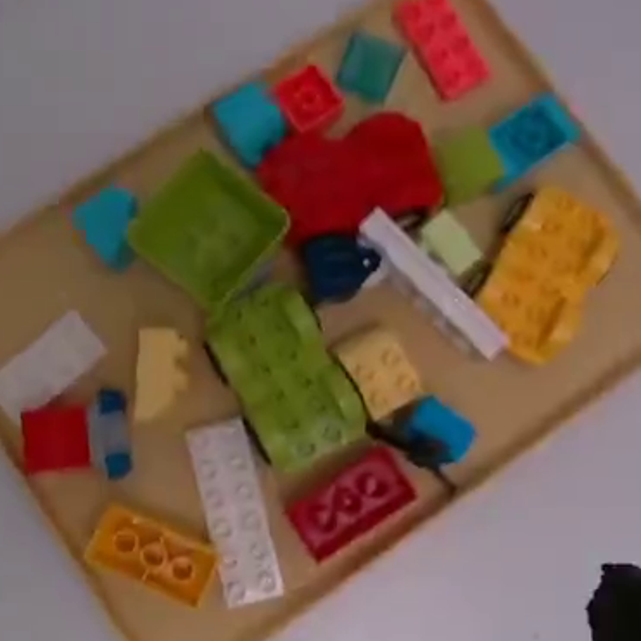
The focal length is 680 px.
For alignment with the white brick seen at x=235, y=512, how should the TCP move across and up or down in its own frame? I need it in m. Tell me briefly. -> Move 0.017 m to the left and 0.159 m down.
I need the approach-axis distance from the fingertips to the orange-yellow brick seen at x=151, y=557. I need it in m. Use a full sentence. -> The forward distance from the fingertips along the approach axis to the orange-yellow brick seen at x=151, y=557 is 0.199 m.
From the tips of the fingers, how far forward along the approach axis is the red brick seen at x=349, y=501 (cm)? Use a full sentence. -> The remaining forward travel before the fingers are even with the red brick seen at x=349, y=501 is 21.7 cm.
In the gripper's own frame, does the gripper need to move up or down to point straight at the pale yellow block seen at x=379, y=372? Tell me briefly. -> Shift down.
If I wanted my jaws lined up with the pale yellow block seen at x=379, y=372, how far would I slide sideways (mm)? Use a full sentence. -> With respect to the gripper tips, the lateral displacement of the pale yellow block seen at x=379, y=372 is 60 mm to the right.
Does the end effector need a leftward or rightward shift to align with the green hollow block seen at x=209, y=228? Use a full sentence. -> Relative to my fingers, the green hollow block seen at x=209, y=228 is on my left.
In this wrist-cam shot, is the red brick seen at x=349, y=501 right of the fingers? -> yes
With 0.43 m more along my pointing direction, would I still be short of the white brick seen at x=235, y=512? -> no
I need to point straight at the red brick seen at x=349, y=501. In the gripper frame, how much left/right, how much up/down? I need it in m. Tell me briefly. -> Go 0.043 m to the right and 0.151 m down.
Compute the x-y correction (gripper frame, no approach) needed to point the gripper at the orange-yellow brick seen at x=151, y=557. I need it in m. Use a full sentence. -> It's 0.061 m to the left and 0.173 m down in the gripper's frame.
